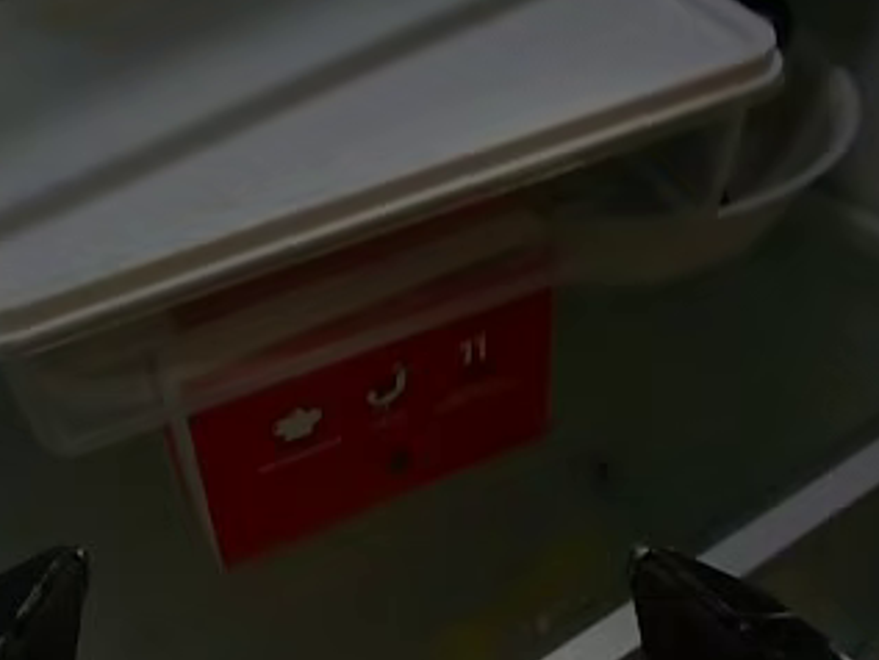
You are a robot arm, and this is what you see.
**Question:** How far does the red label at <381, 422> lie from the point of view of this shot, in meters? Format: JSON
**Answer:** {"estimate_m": 0.313}

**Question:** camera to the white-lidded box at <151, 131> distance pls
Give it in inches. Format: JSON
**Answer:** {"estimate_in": 10.6}

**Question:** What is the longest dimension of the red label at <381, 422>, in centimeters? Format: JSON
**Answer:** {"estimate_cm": 10.9}

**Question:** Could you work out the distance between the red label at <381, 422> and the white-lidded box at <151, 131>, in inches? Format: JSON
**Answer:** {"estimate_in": 3.9}

